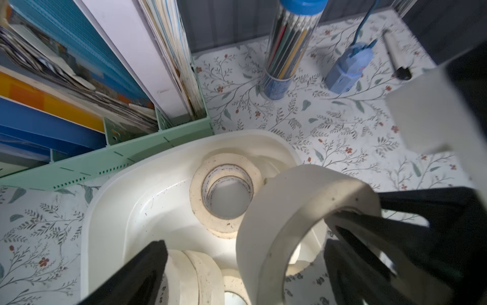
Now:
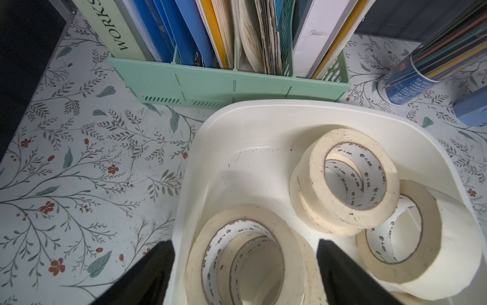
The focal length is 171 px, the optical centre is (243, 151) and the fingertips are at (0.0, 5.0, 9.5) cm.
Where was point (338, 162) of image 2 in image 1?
[228, 177]
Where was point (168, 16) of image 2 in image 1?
[20, 137]
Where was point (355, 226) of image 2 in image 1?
[233, 232]
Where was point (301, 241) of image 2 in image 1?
[197, 260]
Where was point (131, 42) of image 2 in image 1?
[1, 164]
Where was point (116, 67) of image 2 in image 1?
[4, 184]
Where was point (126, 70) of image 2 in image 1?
[14, 182]
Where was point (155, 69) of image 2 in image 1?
[38, 172]
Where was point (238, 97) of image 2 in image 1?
[131, 157]
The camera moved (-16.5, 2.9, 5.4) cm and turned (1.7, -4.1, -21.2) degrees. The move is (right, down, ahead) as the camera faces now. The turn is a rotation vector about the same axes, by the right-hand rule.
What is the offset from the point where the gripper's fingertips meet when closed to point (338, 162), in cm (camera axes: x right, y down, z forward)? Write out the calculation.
Match in image 1: (228, 177)
Lens distortion: small
Corrected for the turn = (228, 177) rotated by (-1.7, 4.1, 21.2) degrees = (231, 177)
Shift in x = 231 - 338 = -107 px
Pixels from centre = 231 - 243 = -12 px
Depth = (focal length * move right - pixels from centre * move ahead) / shift = (171 * (-16.5) - (-12) * 5.4) / (-107) = (-2821.5 - (-64.8)) / (-107) = -2756.7 / (-107) = 25.8 cm
Right of the camera: about 14.4 cm
Down from the camera: about 1.5 cm
Offset = (right, down, depth) - fingertips = (14.4, 1.5, 25.8) - (0.0, 5.0, 9.5) = (14.4, -3.5, 16.3) cm
Between the fingers? no
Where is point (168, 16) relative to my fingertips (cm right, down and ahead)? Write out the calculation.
Match in image 1: (20, 137)
Lens distortion: small
Corrected for the turn = (20, 137) rotated by (-1.7, 4.1, 21.2) degrees = (69, 72)
Shift in x = 69 - 168 = -99 px
Pixels from centre = 69 - 243 = -174 px
Depth = (focal length * move right - pixels from centre * move ahead) / shift = (171 * (-16.5) - (-174) * 5.4) / (-99) = (-2821.5 - (-939.6)) / (-99) = -1881.9 / (-99) = 19.0 cm
Right of the camera: about -8.4 cm
Down from the camera: about -14.1 cm
Offset = (right, down, depth) - fingertips = (-8.4, -14.1, 19.0) - (0.0, 5.0, 9.5) = (-8.4, -19.1, 9.5) cm
Between the fingers? no
